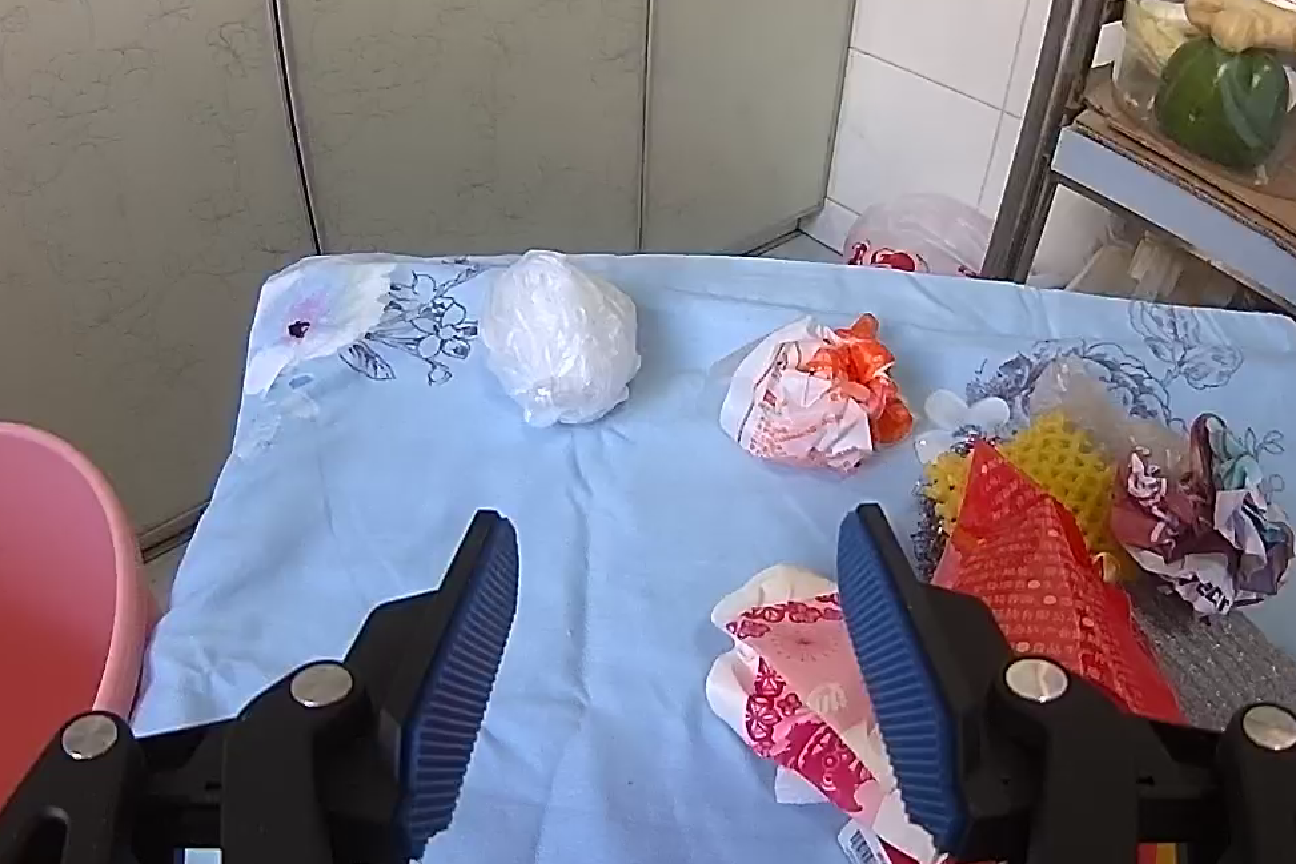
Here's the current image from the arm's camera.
1. Please tell me the depth of the torn orange-and-white packet located at [810, 394] as seen from the camera. Report lengths in centimeters. Round it. Use a full sentence.
Looking through the camera, the torn orange-and-white packet located at [810, 394] is about 28 centimetres away.
2. the torn orange-and-white packet located at [810, 394], width
Report lengths in centimeters. Round it. Use a full sentence.
The torn orange-and-white packet located at [810, 394] is roughly 6 centimetres across.
3. Measure how far the torn orange-and-white packet located at [810, 394] and the pink bucket located at [25, 550] are from each other. Report lengths in centimeters. Round it. Use a full sentence.
The distance of the torn orange-and-white packet located at [810, 394] from the pink bucket located at [25, 550] is about 37 centimetres.
4. Depth reading at the pink bucket? Report lengths in centimeters. Round it. Use a full sentence.
From where the picture was taken, the pink bucket is about 29 centimetres away.
